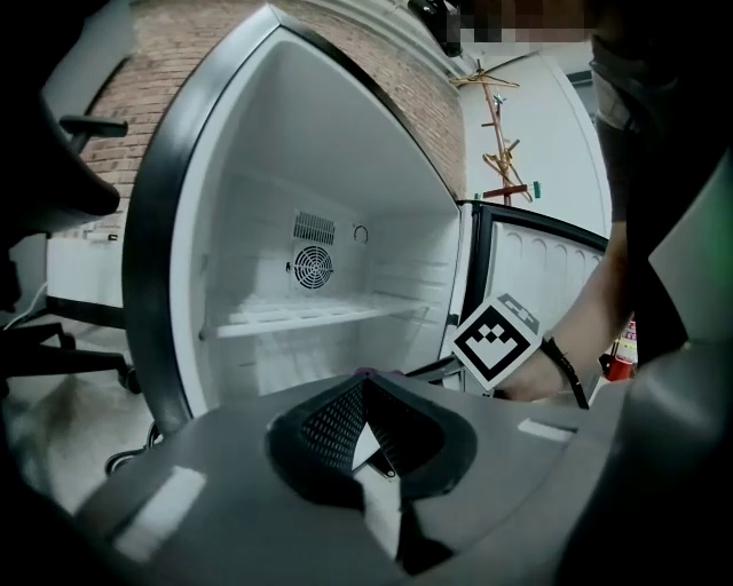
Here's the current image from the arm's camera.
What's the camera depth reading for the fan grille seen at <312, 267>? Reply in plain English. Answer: Around 12.3 inches.
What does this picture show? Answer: It shows a wide-angle view from a gripper facing an open, empty-looking small fridge, with a person's arm at the right.
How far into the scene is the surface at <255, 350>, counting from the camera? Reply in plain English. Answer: The surface at <255, 350> sits about 10.6 inches away.
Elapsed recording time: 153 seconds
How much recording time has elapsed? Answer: The elapsed recording time is 153 seconds.
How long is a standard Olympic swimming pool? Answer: A standard Olympic swimming pool is 50 metres long.
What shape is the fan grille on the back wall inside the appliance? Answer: Round, like a circle.
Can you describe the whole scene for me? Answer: A small fridge stands open in a room with a brick-patterned wall, and its white interior looks empty apart from a shelf and a fan grille at the back. A person's arm with a dark wristband reaches in from the right, near a black-and-white square marker. Part of a gripper fills the bottom of the view, and a coat-stand-like object with hangers stands in the background.
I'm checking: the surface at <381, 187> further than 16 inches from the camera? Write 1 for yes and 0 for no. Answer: 0
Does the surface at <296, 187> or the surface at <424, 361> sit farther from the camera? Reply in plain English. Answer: The surface at <424, 361> is the more distant one.
